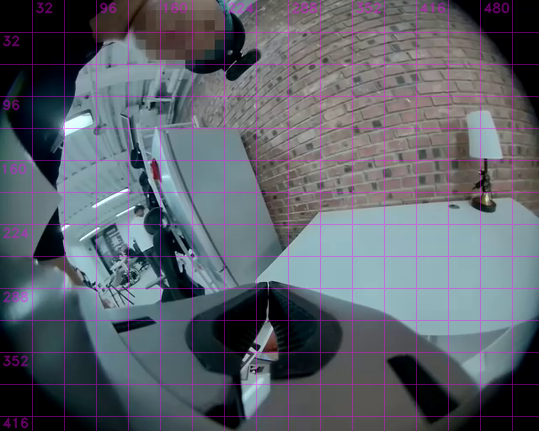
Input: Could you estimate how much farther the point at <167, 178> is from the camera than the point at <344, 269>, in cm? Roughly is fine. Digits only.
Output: 21
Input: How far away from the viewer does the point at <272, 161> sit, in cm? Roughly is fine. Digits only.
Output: 83
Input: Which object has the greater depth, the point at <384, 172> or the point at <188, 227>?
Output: point at <188, 227>
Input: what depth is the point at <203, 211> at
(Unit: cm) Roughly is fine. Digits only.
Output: 61
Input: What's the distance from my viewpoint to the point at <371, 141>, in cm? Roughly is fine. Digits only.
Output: 45
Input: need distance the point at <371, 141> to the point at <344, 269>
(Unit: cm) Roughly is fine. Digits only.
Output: 57
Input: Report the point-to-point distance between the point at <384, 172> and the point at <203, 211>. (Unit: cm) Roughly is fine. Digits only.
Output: 92
